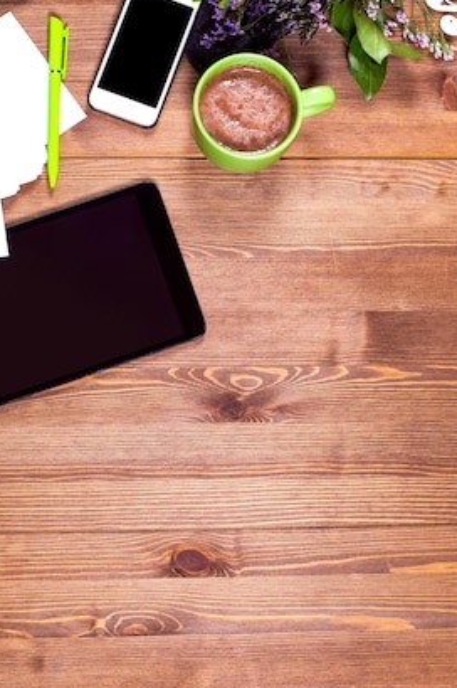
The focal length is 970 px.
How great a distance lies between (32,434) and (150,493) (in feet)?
0.47

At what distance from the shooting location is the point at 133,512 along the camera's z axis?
1.06m

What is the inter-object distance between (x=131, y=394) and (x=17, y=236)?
0.69 feet

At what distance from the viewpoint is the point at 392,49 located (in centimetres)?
101

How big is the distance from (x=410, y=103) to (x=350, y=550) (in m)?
0.50

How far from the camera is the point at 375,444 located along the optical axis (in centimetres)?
108

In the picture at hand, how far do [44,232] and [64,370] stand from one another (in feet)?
0.49

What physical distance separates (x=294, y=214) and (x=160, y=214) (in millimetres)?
149

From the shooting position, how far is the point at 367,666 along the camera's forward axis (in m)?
1.08

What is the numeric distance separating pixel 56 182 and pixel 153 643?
1.69 feet

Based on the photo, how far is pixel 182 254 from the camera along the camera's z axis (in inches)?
41.8

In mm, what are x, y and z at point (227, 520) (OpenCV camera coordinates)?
(-1, 196, 1067)

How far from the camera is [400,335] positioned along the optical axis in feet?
3.56

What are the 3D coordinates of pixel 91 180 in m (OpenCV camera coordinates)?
(-0.15, -0.18, 1.05)

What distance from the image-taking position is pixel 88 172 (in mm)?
1053

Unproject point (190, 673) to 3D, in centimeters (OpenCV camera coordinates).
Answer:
(-4, 37, 106)

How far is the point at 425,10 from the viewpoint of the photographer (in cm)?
106

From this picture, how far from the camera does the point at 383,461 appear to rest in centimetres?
108
